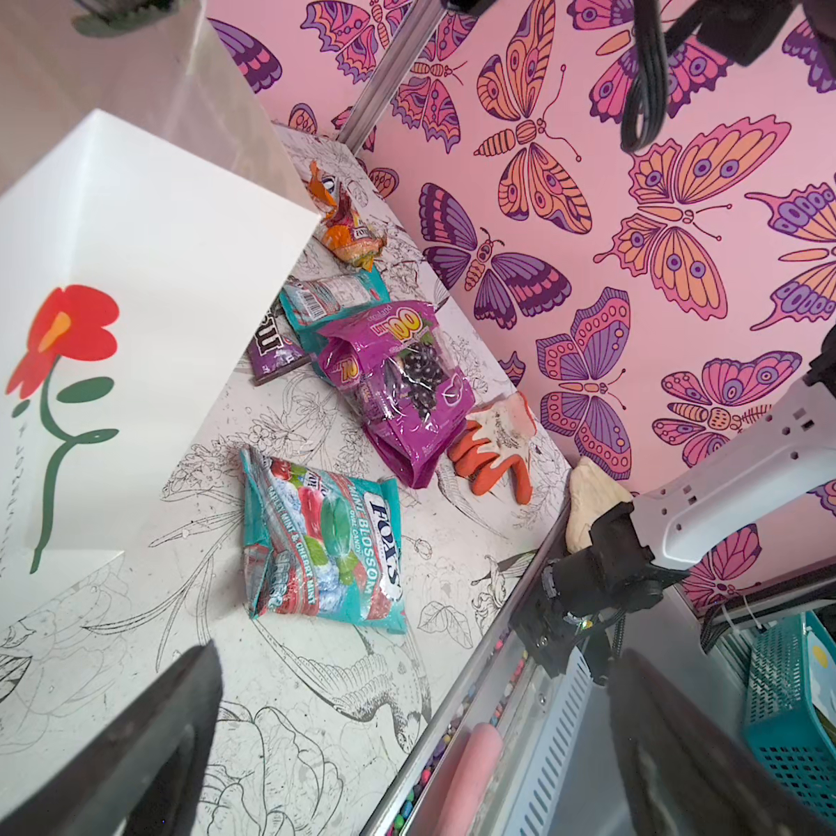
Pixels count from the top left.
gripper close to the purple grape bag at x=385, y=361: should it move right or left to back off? Right
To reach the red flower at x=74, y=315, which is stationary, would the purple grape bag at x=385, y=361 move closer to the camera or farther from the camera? Closer
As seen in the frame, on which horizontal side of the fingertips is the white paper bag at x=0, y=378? Left
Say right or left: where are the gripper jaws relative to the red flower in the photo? Right
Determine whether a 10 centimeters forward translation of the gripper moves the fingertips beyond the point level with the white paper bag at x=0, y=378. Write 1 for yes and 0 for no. 1
